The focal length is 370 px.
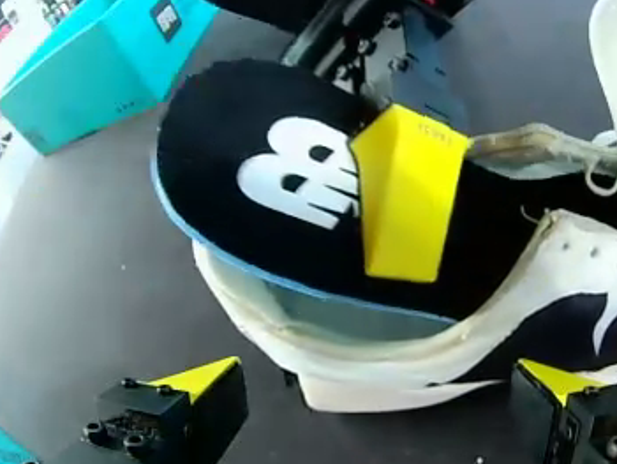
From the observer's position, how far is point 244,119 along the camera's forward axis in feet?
0.288

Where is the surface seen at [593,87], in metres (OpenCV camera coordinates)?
(0.236, -0.126, 0.231)

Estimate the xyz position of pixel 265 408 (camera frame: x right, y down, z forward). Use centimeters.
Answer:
(-2.9, 10.2, 20.2)

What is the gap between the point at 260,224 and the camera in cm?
8.4

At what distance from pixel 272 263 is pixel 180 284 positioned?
0.207 metres

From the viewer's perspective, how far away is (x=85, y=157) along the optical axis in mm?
432

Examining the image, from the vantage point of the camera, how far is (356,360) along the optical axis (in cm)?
11.2

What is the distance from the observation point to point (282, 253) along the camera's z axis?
0.279ft

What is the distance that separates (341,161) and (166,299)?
21.8 cm

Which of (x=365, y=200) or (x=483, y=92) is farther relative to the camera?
(x=483, y=92)

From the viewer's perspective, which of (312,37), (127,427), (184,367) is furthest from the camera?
(184,367)

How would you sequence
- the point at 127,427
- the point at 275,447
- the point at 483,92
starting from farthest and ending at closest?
the point at 483,92 > the point at 275,447 > the point at 127,427

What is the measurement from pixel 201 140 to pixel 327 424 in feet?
0.543

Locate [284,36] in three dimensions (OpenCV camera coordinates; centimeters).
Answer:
(-3.7, -23.4, 40.7)

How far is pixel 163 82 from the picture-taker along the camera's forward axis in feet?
1.371

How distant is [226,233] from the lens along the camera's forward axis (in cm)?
8.0

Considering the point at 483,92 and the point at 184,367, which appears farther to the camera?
the point at 483,92

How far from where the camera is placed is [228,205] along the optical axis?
0.082 meters

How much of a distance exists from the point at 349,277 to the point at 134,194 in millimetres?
317

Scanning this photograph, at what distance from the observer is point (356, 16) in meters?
0.111

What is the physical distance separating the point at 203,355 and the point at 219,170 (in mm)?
184

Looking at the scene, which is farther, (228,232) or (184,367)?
(184,367)
